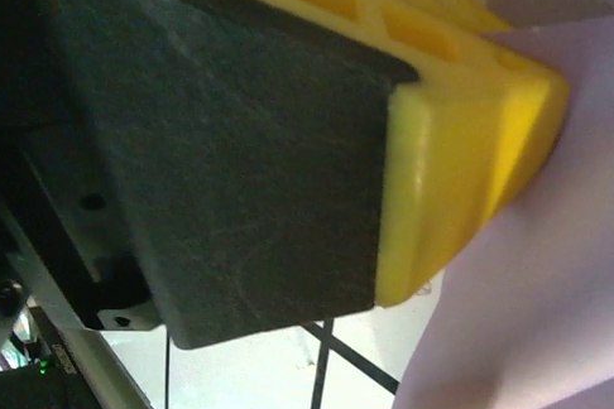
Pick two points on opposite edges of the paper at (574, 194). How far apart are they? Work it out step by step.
Real span ≈ 5.9 cm
Edges: (574, 23), (574, 393)
Span in pixels = 393 - 23 = 370 px
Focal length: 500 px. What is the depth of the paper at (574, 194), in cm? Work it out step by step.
Depth = focal length · real span / span in pixels = 500 · 5.9 / 370 = 8.0 cm
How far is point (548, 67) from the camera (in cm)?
8.0
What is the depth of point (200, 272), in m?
0.066
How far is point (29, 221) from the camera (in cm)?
6.7
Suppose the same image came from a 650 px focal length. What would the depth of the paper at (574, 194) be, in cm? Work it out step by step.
Depth = focal length · real span / span in pixels = 650 · 5.9 / 370 = 10.4 cm
